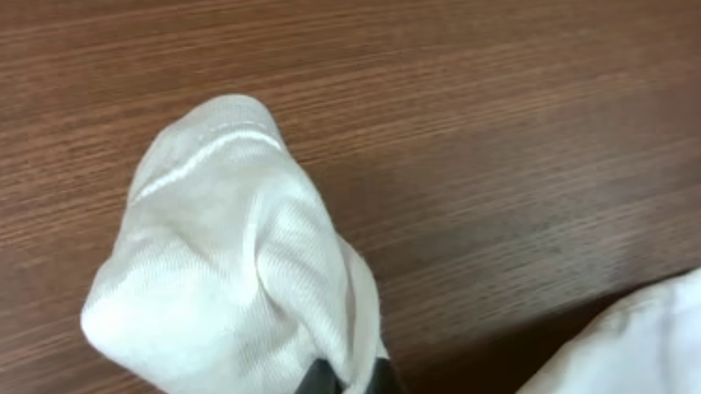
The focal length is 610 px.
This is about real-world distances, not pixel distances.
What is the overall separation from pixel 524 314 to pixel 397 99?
0.362 ft

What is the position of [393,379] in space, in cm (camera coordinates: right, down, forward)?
(0.6, 2.5, 8.5)

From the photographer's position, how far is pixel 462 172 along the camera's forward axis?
0.273 metres

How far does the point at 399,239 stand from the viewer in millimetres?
258

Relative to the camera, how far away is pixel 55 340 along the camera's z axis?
8.43 inches

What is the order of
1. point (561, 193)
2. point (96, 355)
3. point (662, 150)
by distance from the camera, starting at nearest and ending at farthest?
point (96, 355) → point (561, 193) → point (662, 150)

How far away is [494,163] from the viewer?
0.917ft

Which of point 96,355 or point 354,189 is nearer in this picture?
point 96,355

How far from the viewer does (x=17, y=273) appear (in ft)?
0.706

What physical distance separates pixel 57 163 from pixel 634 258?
0.257 m

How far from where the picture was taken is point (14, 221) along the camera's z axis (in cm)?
21.8

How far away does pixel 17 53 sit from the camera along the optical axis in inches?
9.07

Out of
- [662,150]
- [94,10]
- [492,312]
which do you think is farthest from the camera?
[662,150]

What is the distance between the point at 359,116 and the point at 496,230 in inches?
3.13

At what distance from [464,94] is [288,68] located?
83 millimetres

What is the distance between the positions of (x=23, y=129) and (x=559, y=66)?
244 millimetres

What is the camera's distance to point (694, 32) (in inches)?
13.19

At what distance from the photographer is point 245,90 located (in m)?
0.253

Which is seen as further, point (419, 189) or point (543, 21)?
point (543, 21)

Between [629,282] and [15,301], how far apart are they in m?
0.259

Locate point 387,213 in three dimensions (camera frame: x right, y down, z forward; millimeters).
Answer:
(16, 7, 259)

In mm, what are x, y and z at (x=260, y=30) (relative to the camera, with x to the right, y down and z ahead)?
(-39, -72, 261)
